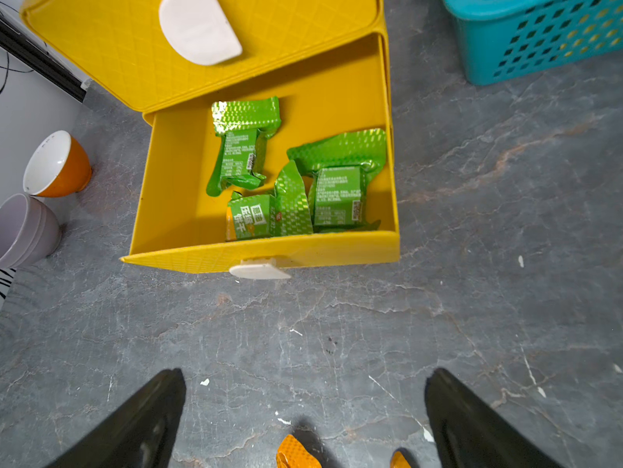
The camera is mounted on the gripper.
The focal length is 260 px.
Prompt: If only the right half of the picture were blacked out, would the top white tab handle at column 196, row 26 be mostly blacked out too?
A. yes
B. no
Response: B.

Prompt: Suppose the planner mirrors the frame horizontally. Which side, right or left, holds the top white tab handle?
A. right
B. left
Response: A.

